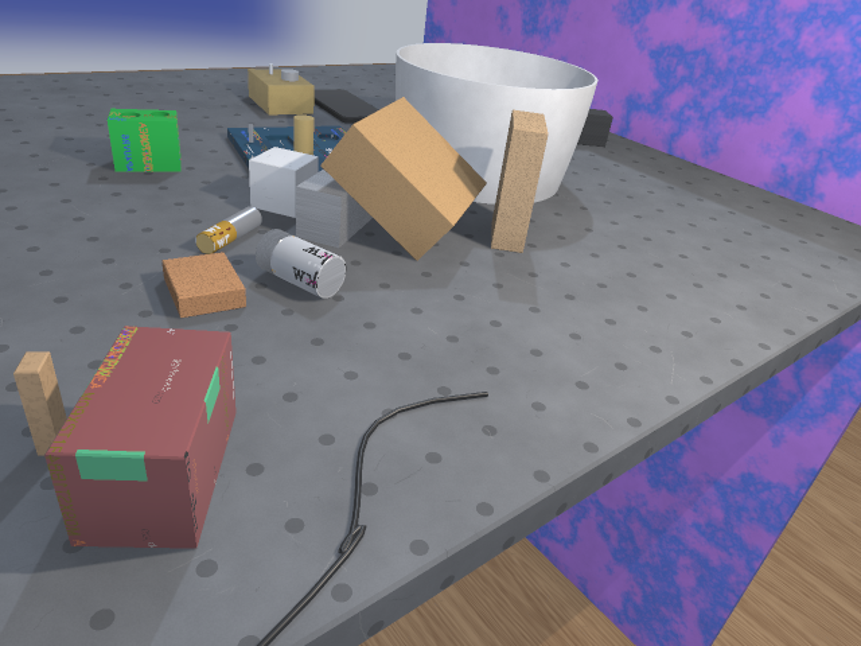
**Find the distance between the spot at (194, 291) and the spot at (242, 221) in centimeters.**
11.8 cm.

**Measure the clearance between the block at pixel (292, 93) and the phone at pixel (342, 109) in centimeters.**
1.7 cm.

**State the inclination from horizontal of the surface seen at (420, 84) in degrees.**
87°.

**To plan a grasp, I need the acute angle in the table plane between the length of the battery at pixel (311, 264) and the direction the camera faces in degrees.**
60°.

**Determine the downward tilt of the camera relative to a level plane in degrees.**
32°.

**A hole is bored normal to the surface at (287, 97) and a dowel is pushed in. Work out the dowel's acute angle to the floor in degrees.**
0°.

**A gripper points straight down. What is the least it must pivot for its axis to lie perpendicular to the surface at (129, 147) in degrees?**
90°.

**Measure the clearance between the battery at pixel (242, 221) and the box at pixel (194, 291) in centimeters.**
2.3 cm.

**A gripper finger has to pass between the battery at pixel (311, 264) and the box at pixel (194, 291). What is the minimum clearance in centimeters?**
1.9 cm.

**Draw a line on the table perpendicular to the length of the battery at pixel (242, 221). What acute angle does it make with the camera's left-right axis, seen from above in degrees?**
17°.

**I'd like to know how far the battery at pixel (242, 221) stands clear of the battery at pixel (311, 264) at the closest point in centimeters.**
4.3 cm.

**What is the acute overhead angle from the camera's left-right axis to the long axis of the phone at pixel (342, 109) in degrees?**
58°.

